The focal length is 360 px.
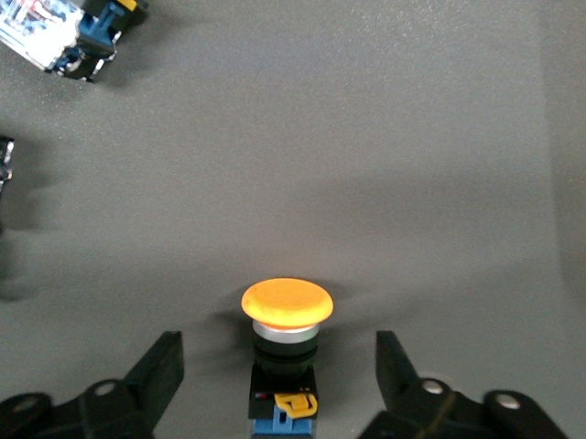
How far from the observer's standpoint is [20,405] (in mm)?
96

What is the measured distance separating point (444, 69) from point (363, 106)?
3.9 cm

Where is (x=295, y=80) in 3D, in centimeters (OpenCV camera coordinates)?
(0.0, -6.0, 15.2)

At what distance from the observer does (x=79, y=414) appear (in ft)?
0.33

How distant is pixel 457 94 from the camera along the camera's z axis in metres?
0.16

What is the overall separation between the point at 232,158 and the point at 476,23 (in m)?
0.12

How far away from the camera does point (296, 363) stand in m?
0.15

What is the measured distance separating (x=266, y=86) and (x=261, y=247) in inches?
2.82

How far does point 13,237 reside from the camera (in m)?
0.16

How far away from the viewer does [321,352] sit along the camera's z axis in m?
0.18

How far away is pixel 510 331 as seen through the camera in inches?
7.34

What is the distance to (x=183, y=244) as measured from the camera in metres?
0.16

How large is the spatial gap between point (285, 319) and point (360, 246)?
0.173 feet

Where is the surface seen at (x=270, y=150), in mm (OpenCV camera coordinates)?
(-11, -31, 157)

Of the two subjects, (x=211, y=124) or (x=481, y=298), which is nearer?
(x=211, y=124)

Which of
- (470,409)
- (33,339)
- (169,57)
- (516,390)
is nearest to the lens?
(470,409)

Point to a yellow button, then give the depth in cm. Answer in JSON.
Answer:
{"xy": [286, 303], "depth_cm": 14.8}

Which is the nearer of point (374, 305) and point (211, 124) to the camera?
point (211, 124)
